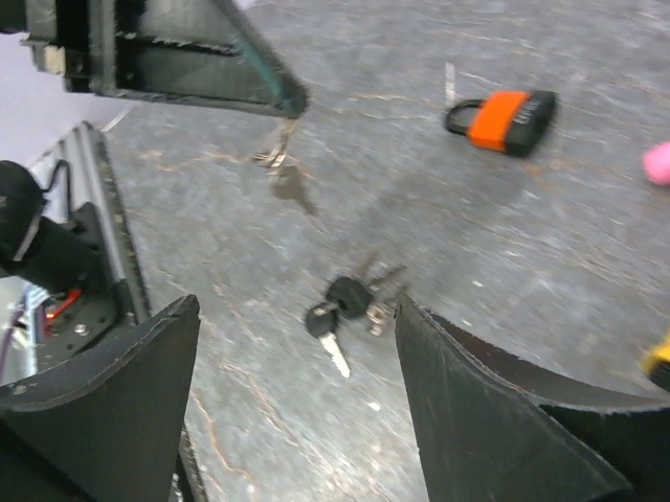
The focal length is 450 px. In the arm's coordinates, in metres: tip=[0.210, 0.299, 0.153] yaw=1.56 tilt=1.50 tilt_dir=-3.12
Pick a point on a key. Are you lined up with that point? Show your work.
Key: at (322, 319)
Where the gripper would land if lowered straight down: (412, 412)
Error right in the picture ≈ -0.050 m
Error up in the picture ≈ 0.066 m
Picture right, in the arm's axes = (cos(yaw), sin(yaw)) = (cos(1.56), sin(1.56)) = (0.011, 1.000)
Picture up, in the arm's axes = (-sin(yaw), cos(yaw)) = (-1.000, 0.011)
Move = error right × picture right + error up × picture up = -0.050 × (0.011, 1.000) + 0.066 × (-1.000, 0.011) = (-0.067, -0.049) m
Target = tip + move = (0.210, 0.299) + (-0.067, -0.049) = (0.143, 0.250) m
Length of the move = √((-0.067)² + (-0.049)²) = 0.083 m
Lined up (within 0.02 m)? 0.083 ≥ 0.02, so no
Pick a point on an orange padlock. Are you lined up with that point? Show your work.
Orange padlock: at (507, 128)
Where the gripper would land if lowered straight down: (412, 412)
Error right in the picture ≈ 0.093 m
Error up in the picture ≈ 0.164 m
Picture right, in the arm's axes = (cos(yaw), sin(yaw)) = (cos(1.56), sin(1.56)) = (0.011, 1.000)
Picture up, in the arm's axes = (-sin(yaw), cos(yaw)) = (-1.000, 0.011)
Move = error right × picture right + error up × picture up = 0.093 × (0.011, 1.000) + 0.164 × (-1.000, 0.011) = (-0.163, 0.095) m
Target = tip + move = (0.210, 0.299) + (-0.163, 0.095) = (0.047, 0.394) m
Length of the move = √((-0.163)² + 0.095²) = 0.189 m
Lined up (within 0.02 m)? 0.189 ≥ 0.02, so no
